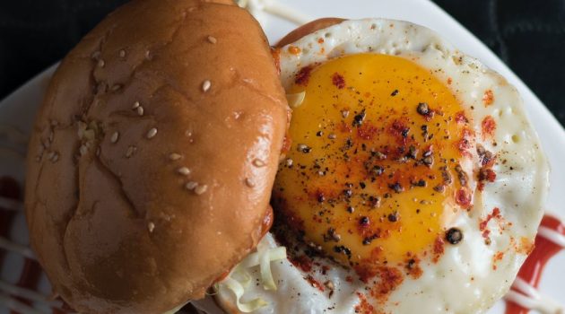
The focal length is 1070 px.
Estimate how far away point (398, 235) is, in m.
0.238
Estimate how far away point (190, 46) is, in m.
0.220
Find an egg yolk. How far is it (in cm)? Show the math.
Location: (373, 160)
Endpoints: (369, 264), (377, 54)
Span in pixels = sqrt((377 - 369)**2 + (264 - 54)**2) = 210 px
Actual span ~ 4.7 cm
Depth = focal length * actual span / span in pixels = 1070 * 4.7 / 210 = 23.9 cm
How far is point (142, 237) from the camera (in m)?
0.214
